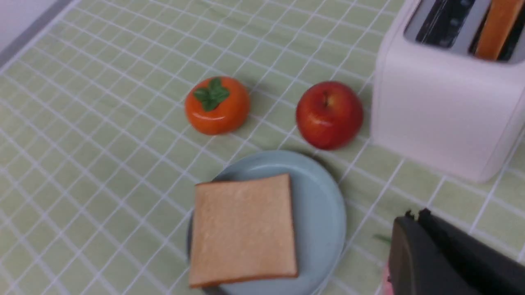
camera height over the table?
The camera is at 41.1cm.
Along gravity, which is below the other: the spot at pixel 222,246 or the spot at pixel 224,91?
The spot at pixel 222,246 is lower.
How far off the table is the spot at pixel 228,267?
Its height is 3.5cm.
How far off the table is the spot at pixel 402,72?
Its height is 15.5cm.
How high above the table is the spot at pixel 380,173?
It's 0.0cm up.
